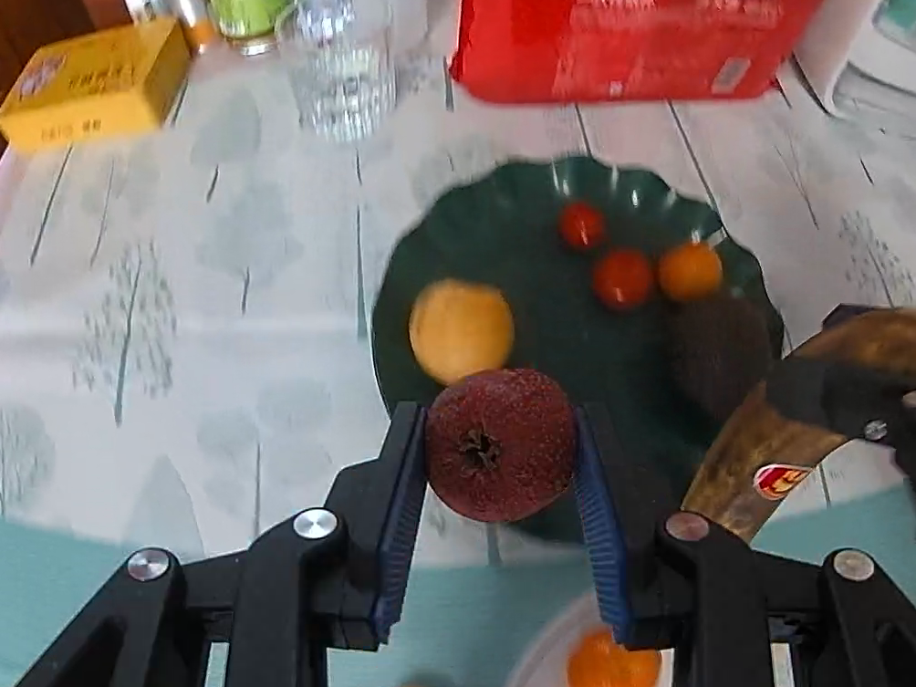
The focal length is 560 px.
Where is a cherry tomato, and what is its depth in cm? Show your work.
Location: (623, 275)
Endpoints: (623, 248), (623, 309)
Apparent span = 309 - 248 = 61 px
True span ≈ 3.6 cm
Distance = focal length × true span / apparent span = 560 × 3.6 / 61 = 33.0 cm
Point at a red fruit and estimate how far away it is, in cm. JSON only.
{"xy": [502, 428], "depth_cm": 11.0}
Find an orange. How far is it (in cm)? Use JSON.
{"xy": [608, 675], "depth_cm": 21.3}
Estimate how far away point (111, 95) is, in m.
0.360
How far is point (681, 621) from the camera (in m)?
0.063
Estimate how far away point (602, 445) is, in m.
0.101
